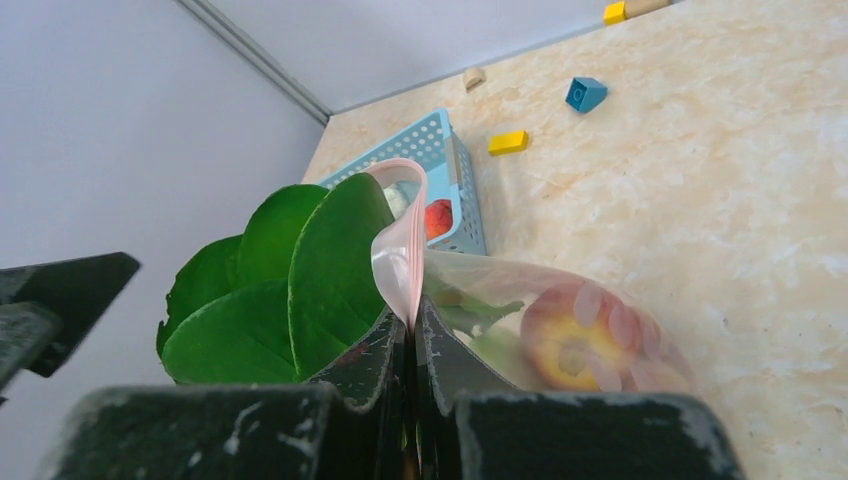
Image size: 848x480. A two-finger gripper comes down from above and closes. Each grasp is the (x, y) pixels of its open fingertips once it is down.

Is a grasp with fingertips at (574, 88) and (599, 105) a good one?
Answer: Yes

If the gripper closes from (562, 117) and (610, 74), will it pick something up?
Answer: Yes

